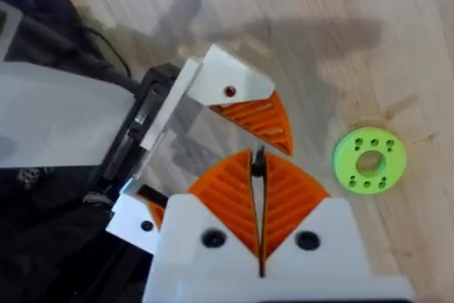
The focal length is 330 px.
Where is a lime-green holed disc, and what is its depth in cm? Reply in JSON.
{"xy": [366, 139], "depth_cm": 40.4}
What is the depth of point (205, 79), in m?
0.229
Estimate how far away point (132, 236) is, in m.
0.275
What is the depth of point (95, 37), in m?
0.403
